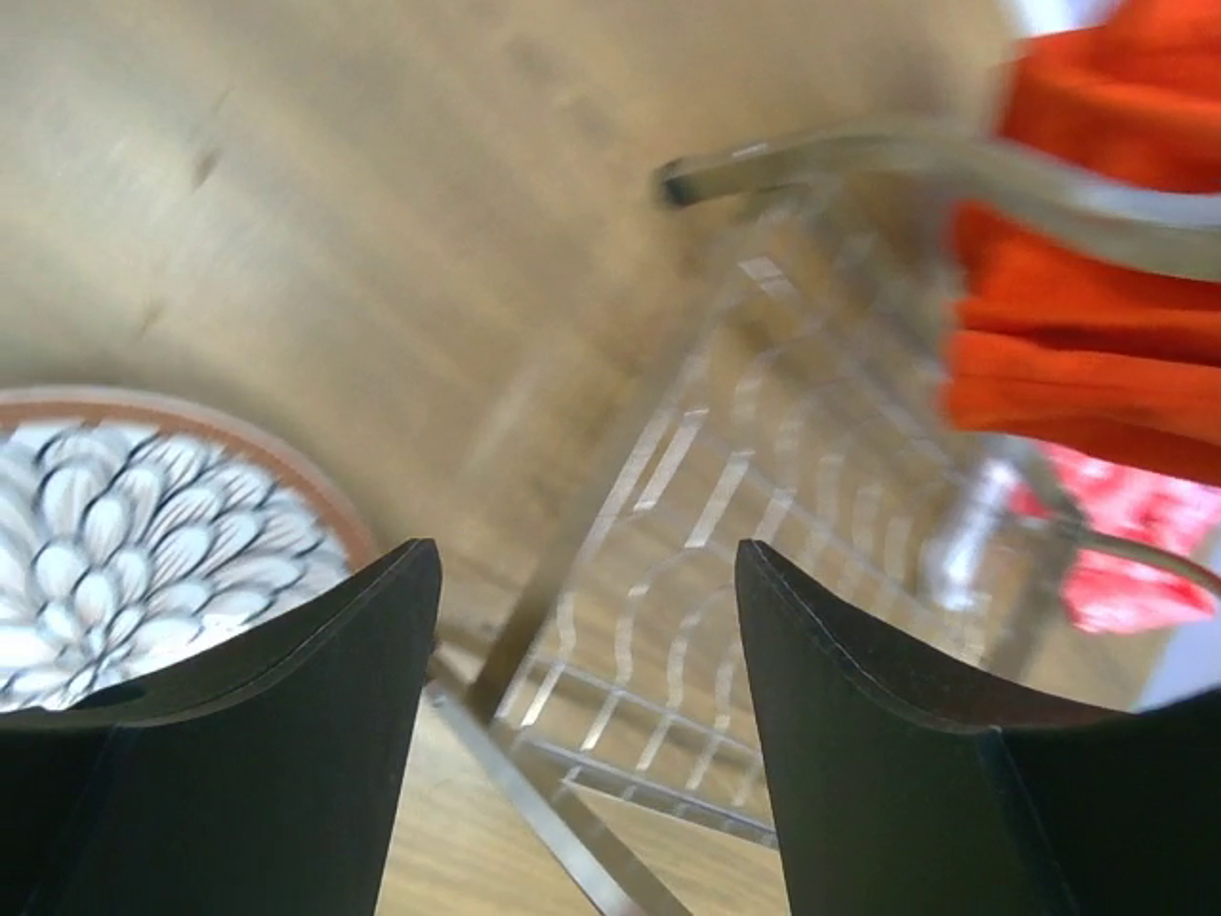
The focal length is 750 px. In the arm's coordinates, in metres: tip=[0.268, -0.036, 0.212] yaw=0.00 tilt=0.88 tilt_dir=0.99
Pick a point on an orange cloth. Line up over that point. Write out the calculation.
Orange cloth: at (1082, 353)
Spot straight below the gripper: (339, 445)
Offset right in the image ≈ 0.268 m
Offset up in the image ≈ 0.037 m
Image right, in the arm's axes = (cos(yaw), sin(yaw)) = (cos(0.00), sin(0.00)) = (1.000, 0.000)
Image up, in the arm's axes = (-sin(yaw), cos(yaw)) = (0.000, 1.000)
Move = offset right · image right + offset up · image up = 0.268 · (1.000, 0.000) + 0.037 · (0.000, 1.000) = (0.268, 0.037) m
Goal = tip + move = (0.268, -0.036) + (0.268, 0.037) = (0.536, 0.001) m
Length of the move = √(0.268² + 0.037²) = 0.271 m
Lined up before the move (within 0.02 m)? 0.271 ≥ 0.02, so no
